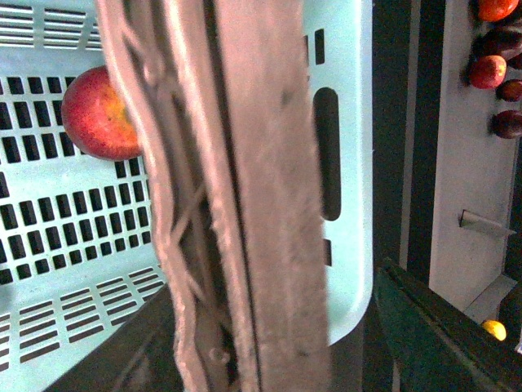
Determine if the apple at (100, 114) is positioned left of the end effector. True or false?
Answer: True
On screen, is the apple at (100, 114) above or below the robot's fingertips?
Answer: Above
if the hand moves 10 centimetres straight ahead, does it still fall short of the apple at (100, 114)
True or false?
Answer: True
